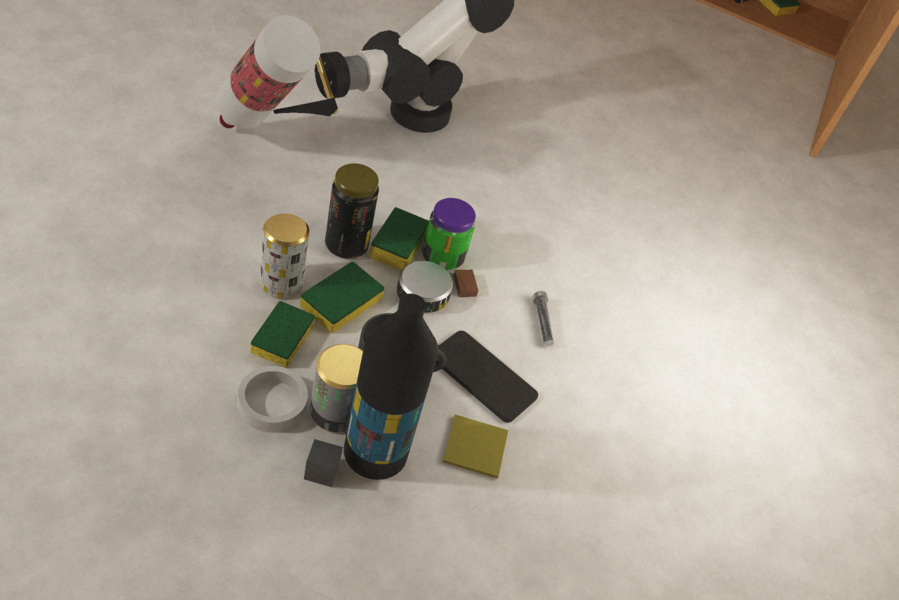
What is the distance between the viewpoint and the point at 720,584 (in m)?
1.261

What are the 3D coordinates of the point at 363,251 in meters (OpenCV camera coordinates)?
(-0.137, -0.078, 1.515)

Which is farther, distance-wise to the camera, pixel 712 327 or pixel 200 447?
pixel 712 327

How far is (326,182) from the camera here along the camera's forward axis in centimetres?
162.5

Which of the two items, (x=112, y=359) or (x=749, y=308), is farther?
(x=749, y=308)

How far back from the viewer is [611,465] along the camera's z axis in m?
1.354

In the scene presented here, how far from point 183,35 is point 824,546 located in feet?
4.671

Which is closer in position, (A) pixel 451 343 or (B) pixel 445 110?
(A) pixel 451 343

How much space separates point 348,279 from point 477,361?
0.233 metres

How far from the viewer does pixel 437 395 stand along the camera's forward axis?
1.375 meters

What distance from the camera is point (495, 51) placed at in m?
1.983

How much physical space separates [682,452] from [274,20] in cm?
86.5

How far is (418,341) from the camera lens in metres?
1.085

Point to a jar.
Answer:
[352,211]

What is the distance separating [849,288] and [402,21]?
40.59 inches

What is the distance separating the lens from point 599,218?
1.698 metres

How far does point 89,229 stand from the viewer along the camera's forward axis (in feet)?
4.776

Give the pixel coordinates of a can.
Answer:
[426, 284]

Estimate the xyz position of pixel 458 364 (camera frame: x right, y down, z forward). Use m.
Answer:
(0.013, 0.095, 1.410)
